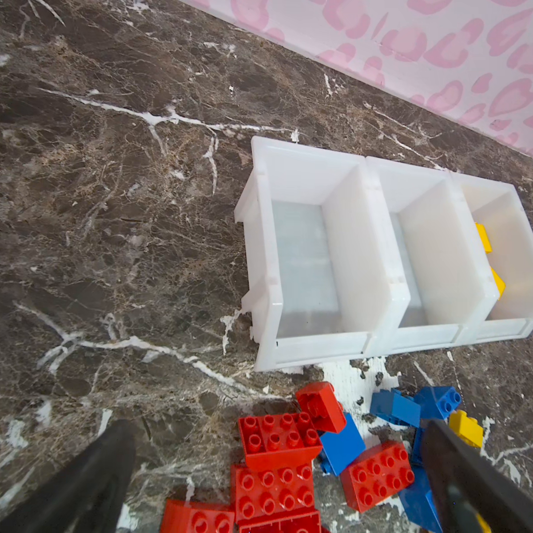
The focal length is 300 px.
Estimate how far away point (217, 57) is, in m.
0.387
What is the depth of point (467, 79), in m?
0.521
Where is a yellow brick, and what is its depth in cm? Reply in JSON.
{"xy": [465, 426], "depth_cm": 31.5}
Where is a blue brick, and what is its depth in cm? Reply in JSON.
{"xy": [439, 400], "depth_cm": 28.7}
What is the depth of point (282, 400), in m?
0.270
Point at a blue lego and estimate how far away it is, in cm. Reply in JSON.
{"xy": [344, 445], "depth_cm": 26.1}
